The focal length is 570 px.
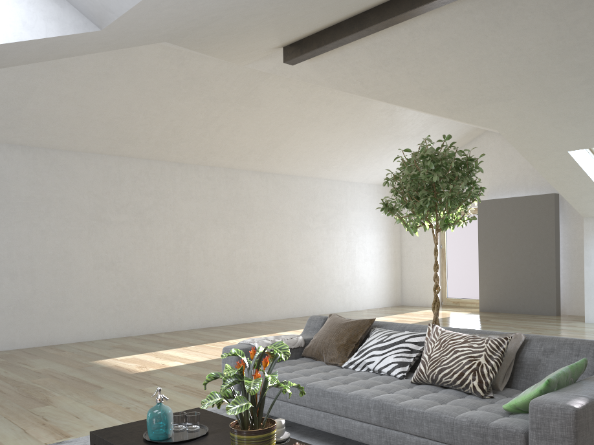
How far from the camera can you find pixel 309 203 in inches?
455

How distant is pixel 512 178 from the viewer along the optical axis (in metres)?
11.2

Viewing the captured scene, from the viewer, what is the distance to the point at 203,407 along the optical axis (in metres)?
2.24

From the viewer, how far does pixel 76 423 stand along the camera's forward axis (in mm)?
4121

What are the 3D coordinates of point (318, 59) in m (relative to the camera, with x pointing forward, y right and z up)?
(7.15, 0.27, 1.97)

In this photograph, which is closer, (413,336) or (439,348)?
(439,348)

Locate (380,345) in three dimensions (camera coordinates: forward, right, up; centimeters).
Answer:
(361, 53, -79)

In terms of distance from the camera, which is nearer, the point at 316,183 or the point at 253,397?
the point at 253,397

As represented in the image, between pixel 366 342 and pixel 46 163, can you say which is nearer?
pixel 366 342

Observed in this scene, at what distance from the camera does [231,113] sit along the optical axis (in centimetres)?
876

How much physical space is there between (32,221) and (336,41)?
16.0 feet

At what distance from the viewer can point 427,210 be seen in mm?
4062

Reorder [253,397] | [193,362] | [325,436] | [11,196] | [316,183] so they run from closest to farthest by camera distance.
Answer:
[253,397] < [325,436] < [193,362] < [11,196] < [316,183]

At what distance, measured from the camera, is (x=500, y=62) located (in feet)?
20.4

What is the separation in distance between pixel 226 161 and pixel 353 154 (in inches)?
99.6

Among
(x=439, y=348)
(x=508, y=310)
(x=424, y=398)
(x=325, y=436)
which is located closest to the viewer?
(x=424, y=398)

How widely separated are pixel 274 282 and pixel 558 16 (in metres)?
6.90

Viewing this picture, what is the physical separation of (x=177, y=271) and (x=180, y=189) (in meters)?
1.36

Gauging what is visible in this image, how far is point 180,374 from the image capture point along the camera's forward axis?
5789mm

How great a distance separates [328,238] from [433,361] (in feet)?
28.6

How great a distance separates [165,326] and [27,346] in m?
2.05

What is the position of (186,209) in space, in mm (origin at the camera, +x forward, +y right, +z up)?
(9756, -1837, 210)

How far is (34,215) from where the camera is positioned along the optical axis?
8243mm
